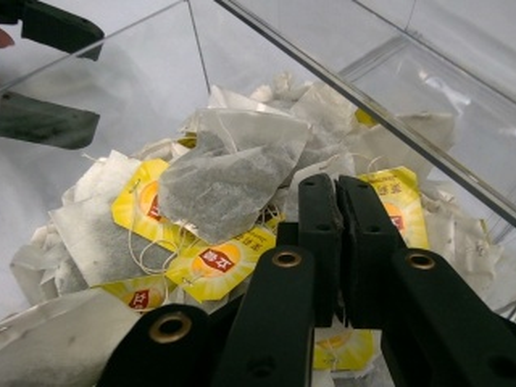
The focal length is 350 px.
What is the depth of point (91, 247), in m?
0.114
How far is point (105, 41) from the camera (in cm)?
11.9
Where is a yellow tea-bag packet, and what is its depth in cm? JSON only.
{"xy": [134, 208], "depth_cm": 12.0}
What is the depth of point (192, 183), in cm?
11.9
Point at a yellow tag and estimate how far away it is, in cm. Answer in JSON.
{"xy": [210, 268], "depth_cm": 11.5}
